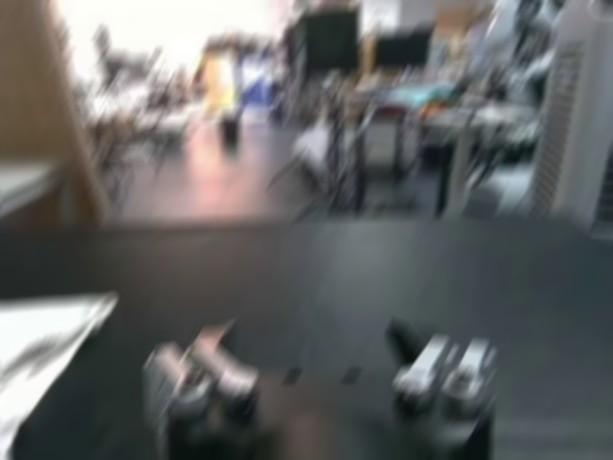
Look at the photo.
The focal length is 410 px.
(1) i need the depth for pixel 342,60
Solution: 2.13 m.
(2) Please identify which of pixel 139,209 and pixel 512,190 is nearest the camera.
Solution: Pixel 512,190.
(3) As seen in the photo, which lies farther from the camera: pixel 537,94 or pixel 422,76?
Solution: Pixel 422,76.
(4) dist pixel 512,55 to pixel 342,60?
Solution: 1.12 m.
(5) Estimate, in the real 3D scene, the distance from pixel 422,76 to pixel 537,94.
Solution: 1.51 m.
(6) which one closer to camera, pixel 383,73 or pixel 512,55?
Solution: Pixel 512,55.
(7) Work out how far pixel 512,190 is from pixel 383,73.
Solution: 1.99 m.
